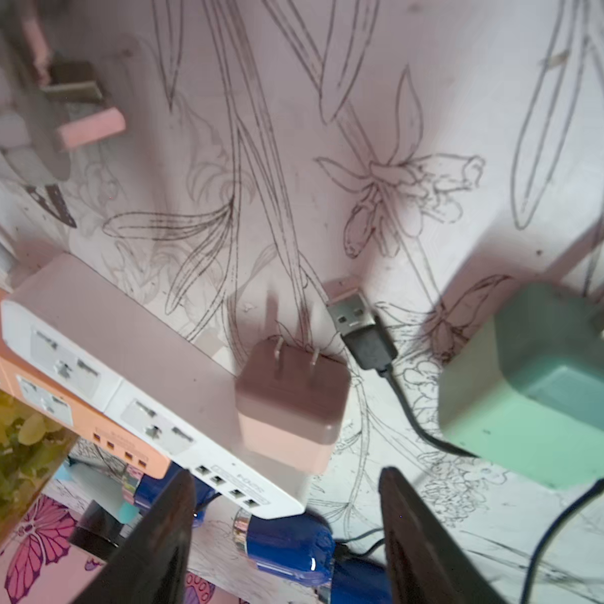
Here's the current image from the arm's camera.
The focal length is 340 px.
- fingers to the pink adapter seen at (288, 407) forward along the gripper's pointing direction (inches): 1.2
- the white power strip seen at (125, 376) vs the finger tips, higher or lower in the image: higher
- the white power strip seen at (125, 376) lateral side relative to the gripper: left
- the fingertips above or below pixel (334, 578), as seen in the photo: above
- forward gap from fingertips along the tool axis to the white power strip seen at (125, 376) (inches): 2.0
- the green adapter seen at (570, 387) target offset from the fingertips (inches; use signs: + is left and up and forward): [-2.4, 1.5, -0.1]
